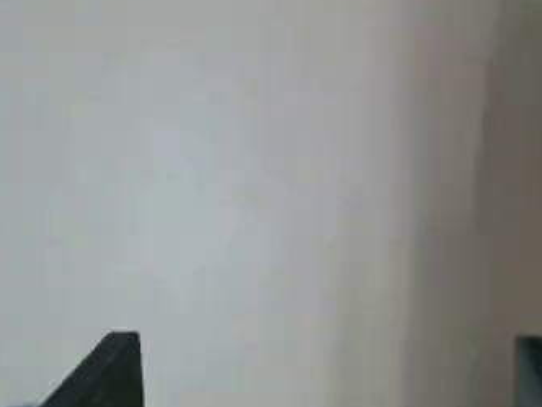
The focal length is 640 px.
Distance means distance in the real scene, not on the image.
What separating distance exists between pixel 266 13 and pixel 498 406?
1.395 feet

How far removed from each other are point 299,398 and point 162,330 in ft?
0.469

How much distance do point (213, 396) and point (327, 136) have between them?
0.886 feet

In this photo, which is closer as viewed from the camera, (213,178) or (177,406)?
(213,178)

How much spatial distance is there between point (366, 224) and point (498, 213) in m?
0.121

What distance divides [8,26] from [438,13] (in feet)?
1.213

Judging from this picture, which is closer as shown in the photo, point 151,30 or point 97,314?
point 151,30

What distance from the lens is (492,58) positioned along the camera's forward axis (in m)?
0.525

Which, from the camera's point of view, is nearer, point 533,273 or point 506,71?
point 506,71

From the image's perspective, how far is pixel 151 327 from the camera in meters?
0.620

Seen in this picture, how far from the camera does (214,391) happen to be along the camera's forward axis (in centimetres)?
62.9

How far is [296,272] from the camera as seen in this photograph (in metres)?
0.592

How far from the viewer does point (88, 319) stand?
624 millimetres

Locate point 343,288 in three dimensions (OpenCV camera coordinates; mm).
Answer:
(68, 78, 591)

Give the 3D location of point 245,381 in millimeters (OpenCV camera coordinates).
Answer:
(-21, 166, 623)

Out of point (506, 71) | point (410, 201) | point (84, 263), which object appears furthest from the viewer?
point (84, 263)

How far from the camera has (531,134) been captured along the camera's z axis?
21.14 inches

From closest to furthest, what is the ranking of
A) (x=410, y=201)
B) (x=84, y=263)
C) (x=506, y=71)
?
(x=506, y=71)
(x=410, y=201)
(x=84, y=263)

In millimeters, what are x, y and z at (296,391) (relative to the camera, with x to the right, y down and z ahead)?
(26, 176, 620)

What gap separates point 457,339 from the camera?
59.0cm

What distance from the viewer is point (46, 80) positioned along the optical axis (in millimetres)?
575

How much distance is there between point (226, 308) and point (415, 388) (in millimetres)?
194

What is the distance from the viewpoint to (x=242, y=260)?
0.595 m
